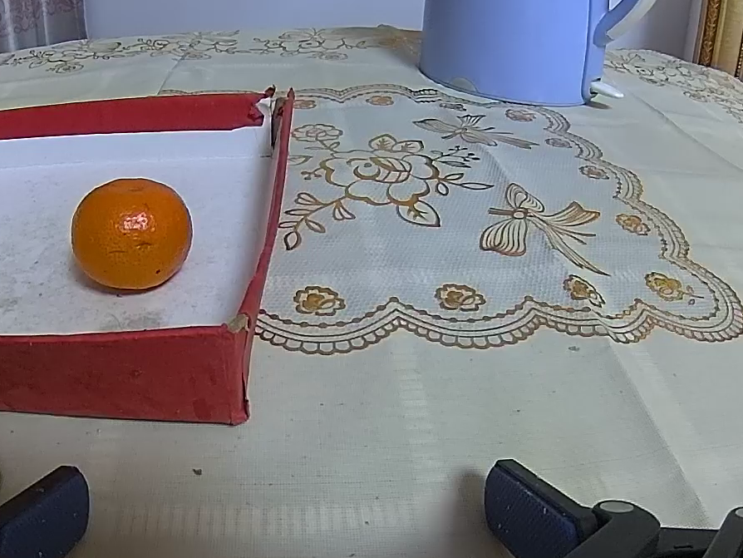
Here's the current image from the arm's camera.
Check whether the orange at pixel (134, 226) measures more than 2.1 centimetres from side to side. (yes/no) yes
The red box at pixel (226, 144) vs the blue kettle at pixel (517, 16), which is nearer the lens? the red box
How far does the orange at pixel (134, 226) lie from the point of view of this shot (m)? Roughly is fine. about 0.20 metres
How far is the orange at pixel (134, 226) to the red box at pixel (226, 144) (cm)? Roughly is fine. about 12 centimetres
